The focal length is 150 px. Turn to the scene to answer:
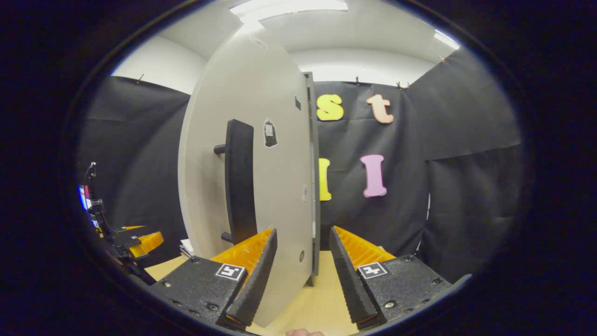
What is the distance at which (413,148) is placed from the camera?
0.818m

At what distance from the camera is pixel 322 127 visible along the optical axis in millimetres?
1028

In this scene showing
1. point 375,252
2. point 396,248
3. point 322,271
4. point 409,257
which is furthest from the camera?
point 396,248

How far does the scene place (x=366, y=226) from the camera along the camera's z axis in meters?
0.902

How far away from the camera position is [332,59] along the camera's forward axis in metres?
1.056

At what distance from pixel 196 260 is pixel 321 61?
168.1 cm

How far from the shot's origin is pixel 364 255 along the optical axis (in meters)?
0.087

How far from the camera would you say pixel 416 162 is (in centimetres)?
80.8

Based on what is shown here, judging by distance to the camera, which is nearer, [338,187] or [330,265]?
[330,265]

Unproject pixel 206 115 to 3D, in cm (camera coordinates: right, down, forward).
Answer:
(-10.2, -7.0, 13.1)

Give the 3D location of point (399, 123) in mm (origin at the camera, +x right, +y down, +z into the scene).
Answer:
(731, -389, 857)

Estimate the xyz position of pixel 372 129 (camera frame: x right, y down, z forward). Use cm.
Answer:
(51.9, -33.7, 92.6)

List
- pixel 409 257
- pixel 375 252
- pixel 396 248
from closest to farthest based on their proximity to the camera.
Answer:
pixel 409 257 < pixel 375 252 < pixel 396 248

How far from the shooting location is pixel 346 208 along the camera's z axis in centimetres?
94.4

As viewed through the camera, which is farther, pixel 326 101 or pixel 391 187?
pixel 326 101

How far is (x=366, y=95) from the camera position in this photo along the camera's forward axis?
3.129 feet

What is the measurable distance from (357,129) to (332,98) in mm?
340

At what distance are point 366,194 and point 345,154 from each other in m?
0.335

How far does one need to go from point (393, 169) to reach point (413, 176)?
168mm

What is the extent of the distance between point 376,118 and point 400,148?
11.59 inches

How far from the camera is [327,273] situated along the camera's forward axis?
613 mm

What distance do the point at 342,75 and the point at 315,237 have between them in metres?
1.362
